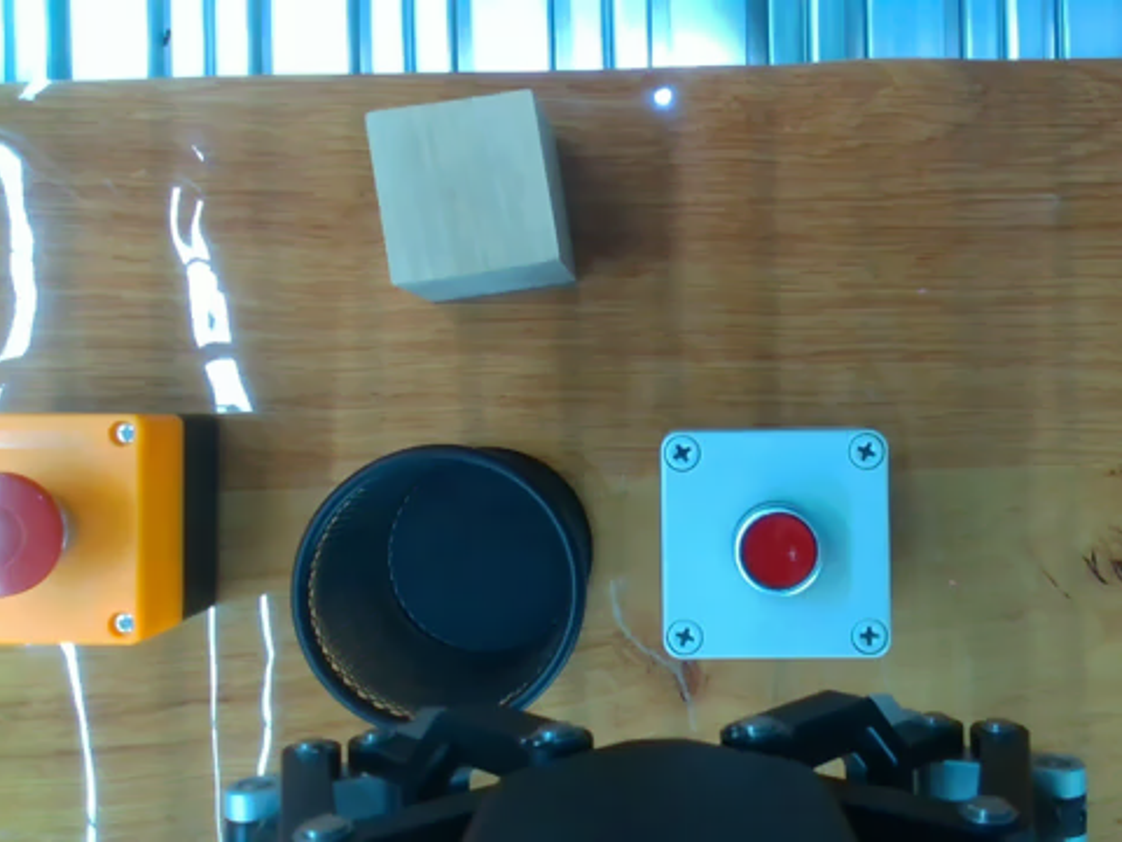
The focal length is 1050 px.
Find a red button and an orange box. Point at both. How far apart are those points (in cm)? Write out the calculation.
Red button: pixel (1, 527), depth ≈ 33.0 cm
Orange box: pixel (125, 466), depth ≈ 35.5 cm
Gap across the image ≈ 3.1 cm
Depth gap = 35.5 − 33.0 = 2.5 cm
Straight-line distance = √(gap across the image² + depth gap²) = √(3.1² + 2.5²) = 4.0 cm
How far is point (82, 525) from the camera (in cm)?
35.3
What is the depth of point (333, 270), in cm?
41.9
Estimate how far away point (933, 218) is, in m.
0.423
